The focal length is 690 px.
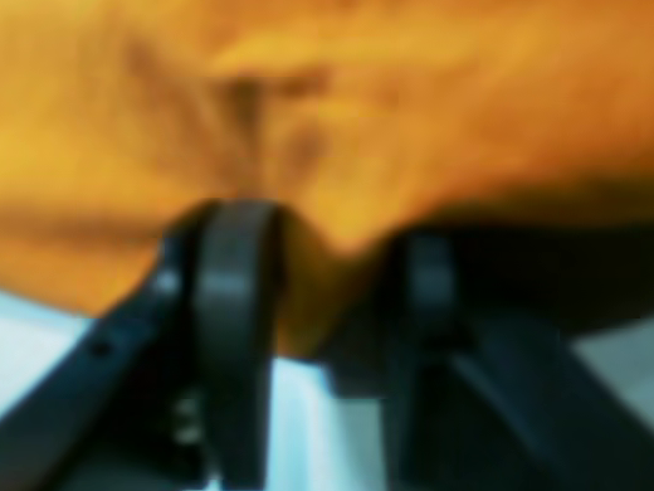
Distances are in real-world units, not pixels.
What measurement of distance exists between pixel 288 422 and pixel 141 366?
2.20 inches

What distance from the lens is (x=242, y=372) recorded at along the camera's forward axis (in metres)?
0.089

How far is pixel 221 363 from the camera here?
3.48 inches

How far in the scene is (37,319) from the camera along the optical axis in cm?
16.4

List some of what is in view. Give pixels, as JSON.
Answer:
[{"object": "t-shirt", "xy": [394, 49]}]

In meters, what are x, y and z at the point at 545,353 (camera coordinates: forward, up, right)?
(0.078, -0.012, 0.025)

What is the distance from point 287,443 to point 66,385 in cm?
6.2

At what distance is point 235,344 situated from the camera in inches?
3.45

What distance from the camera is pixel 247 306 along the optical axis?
0.087 metres

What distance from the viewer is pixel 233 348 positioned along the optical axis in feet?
0.288

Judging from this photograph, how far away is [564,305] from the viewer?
0.335 feet

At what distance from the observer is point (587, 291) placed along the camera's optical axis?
10.1cm

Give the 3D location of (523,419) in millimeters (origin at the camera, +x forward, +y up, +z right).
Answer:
(68, -17, 20)

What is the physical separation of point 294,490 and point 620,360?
2.47 inches
